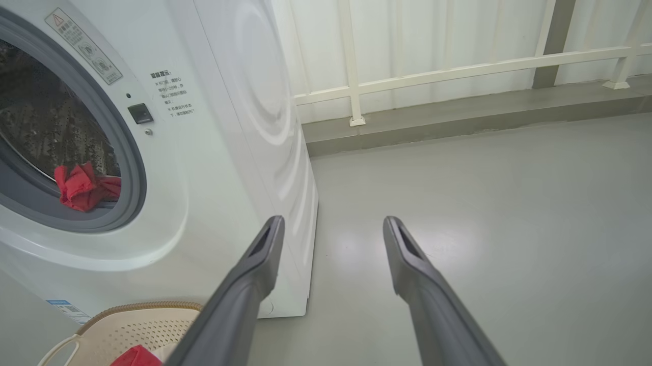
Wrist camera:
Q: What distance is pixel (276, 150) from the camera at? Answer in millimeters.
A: I'd say 497 mm.
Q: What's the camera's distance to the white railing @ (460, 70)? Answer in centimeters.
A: Maybe 114.9 cm.
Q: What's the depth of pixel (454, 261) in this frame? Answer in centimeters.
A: Depth: 63.6 cm.
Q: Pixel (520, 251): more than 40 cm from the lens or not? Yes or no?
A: Yes.
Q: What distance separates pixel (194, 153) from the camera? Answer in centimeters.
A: Maybe 31.7 cm.
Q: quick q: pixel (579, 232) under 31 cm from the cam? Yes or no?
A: No.
